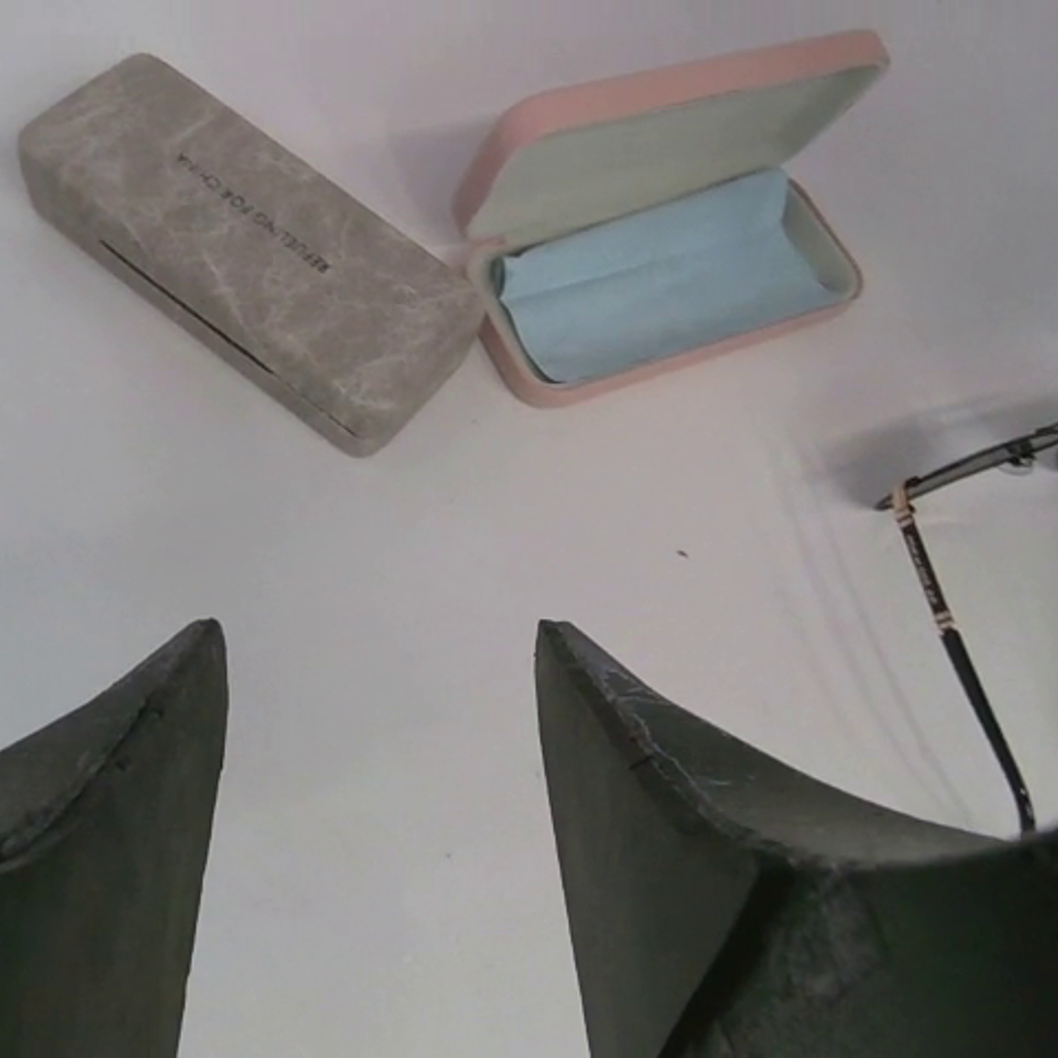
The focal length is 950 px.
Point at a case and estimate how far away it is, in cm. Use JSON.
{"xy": [649, 142], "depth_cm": 32.3}
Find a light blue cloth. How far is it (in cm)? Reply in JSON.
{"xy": [686, 274], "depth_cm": 38.0}
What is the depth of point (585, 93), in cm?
29.7
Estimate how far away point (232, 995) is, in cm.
25.3
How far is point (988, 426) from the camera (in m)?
0.38
